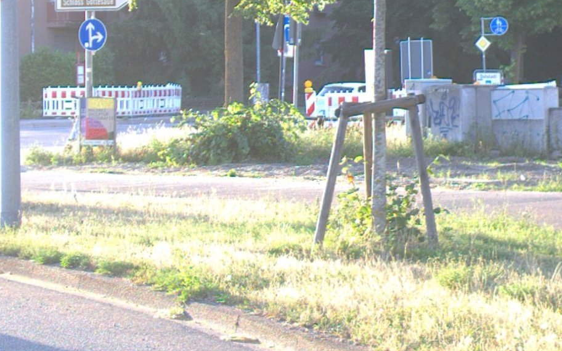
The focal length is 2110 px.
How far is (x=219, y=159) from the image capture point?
35.5m

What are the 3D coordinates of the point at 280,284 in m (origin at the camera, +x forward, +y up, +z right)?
(14.90, -0.76, -0.01)

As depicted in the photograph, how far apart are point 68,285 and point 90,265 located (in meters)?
0.69

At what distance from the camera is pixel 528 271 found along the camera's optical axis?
16001 mm

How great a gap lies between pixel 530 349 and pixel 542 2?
61.6 m

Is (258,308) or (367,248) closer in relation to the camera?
(258,308)

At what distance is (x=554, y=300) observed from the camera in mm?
13594

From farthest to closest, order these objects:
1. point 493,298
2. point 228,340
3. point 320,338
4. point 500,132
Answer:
point 500,132 > point 493,298 > point 228,340 > point 320,338

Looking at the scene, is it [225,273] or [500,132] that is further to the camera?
[500,132]

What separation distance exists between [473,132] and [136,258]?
19.0m

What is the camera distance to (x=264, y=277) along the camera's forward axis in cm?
1520

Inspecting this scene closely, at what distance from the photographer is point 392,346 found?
1122 centimetres

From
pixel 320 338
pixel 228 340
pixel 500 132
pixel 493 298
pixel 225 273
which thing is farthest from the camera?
pixel 500 132

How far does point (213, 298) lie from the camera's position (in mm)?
13647

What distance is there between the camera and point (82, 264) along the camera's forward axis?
16680 millimetres

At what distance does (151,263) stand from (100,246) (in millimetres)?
2140

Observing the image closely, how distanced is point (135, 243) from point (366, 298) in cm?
502

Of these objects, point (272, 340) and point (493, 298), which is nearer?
point (272, 340)

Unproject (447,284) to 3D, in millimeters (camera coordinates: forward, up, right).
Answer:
(14869, -761, 1170)

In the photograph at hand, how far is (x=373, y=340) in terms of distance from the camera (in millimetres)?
11979

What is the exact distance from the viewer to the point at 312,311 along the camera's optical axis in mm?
13125

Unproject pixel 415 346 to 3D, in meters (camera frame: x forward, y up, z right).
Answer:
(11.71, -0.94, 0.74)

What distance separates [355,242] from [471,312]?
180 inches
